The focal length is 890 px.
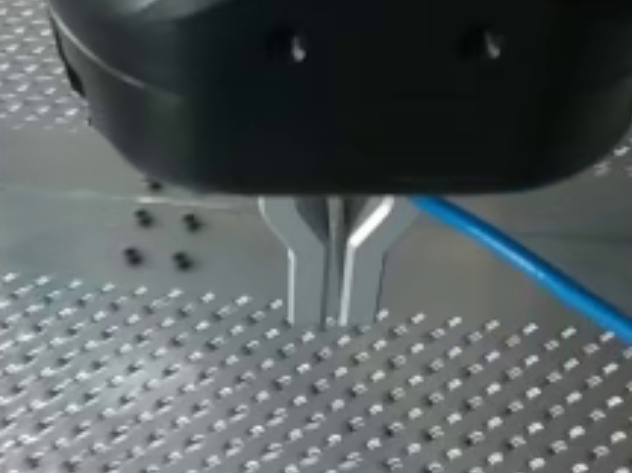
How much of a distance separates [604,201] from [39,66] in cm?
39.3

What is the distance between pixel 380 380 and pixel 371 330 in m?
0.03

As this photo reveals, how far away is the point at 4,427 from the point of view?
1.518 ft

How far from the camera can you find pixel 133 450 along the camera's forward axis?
451mm

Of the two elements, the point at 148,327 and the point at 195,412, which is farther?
the point at 148,327

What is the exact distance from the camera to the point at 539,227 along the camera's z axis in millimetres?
539

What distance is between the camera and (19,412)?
1.523ft

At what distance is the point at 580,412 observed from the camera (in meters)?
0.46

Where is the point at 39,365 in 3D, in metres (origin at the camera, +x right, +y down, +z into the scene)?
(-0.152, 0.071, 0.482)

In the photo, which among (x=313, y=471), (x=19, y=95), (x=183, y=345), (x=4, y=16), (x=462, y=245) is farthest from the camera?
(x=4, y=16)

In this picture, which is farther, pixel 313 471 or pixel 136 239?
pixel 136 239

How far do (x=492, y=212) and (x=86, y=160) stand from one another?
10.22 inches

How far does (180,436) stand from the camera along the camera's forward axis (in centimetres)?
45.5

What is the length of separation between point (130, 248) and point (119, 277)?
0.02 meters

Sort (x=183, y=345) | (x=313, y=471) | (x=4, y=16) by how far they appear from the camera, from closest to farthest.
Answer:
(x=313, y=471) < (x=183, y=345) < (x=4, y=16)

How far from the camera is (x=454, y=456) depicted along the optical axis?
1.481 ft

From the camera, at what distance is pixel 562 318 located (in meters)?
0.50

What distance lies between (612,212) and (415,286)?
131mm

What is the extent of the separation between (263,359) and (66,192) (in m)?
0.18

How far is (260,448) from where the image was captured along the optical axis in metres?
0.45

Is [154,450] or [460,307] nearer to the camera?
[154,450]

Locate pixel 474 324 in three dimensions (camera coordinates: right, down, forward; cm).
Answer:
(8.7, 4.9, 49.7)

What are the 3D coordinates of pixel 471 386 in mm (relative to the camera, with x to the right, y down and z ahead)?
(82, 79, 473)
